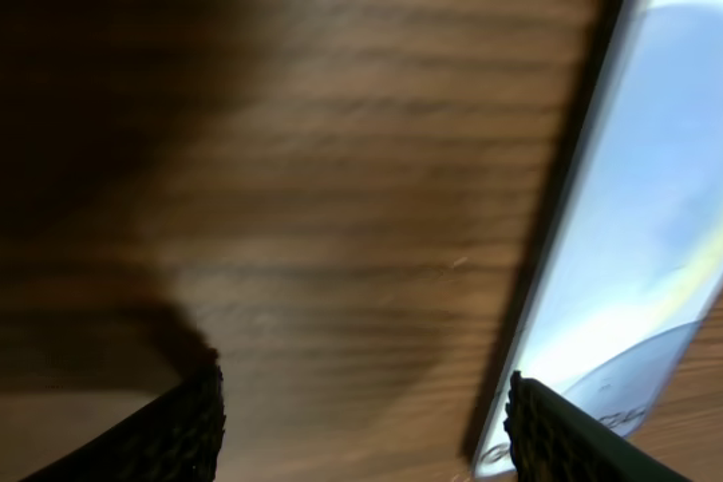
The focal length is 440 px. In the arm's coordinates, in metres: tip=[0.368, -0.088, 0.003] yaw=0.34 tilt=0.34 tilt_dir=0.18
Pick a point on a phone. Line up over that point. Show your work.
Phone: pixel (682, 158)
Going straight down, the gripper lands at: (346, 353)
Error right in the picture: about 0.079 m
Error up in the picture: about 0.044 m
Picture right, in the arm's axes = (cos(yaw), sin(yaw)) = (cos(0.34), sin(0.34)) = (0.943, 0.333)
Picture up, in the arm's axes = (-sin(yaw), cos(yaw)) = (-0.333, 0.943)
Move = error right * picture right + error up * picture up = 0.079 * (0.943, 0.333) + 0.044 * (-0.333, 0.943) = (0.060, 0.068) m
Goal = tip + move = (0.368, -0.088) + (0.060, 0.068) = (0.428, -0.020) m
Distance to move = sqrt(0.060^2 + 0.068^2) = 0.091 m
Already lined up (within 0.02 m)? 0.091 >= 0.02, so no
